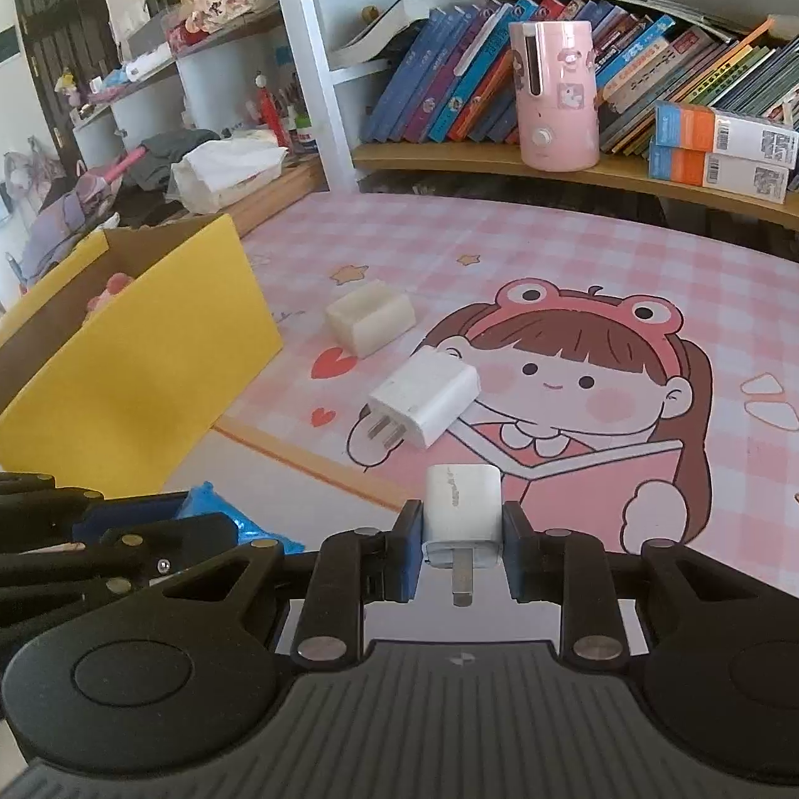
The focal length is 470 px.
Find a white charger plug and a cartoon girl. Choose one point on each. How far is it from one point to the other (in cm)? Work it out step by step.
White charger plug: at (434, 386), depth: about 25.9 cm
Cartoon girl: at (592, 409), depth: about 26.8 cm
Gap across the image: about 9.2 cm
Depth gap = 26.8 - 25.9 = 0.9 cm
Total distance = sqrt(gap across the image^2 + depth gap^2) = sqrt(9.2^2 + 0.9^2) = 9.2 cm
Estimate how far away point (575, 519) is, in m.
0.220
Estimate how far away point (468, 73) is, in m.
0.474
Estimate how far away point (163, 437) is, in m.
0.262
